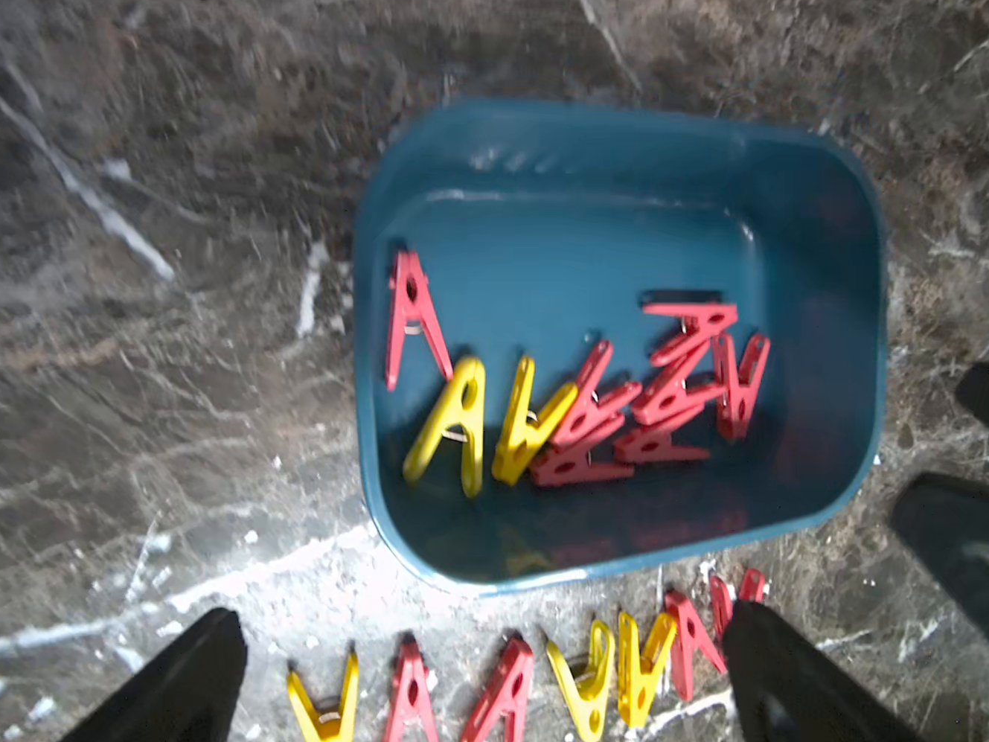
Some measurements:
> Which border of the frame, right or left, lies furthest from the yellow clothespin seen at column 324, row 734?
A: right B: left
A
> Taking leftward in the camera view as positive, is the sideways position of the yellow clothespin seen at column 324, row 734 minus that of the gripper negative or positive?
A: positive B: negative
A
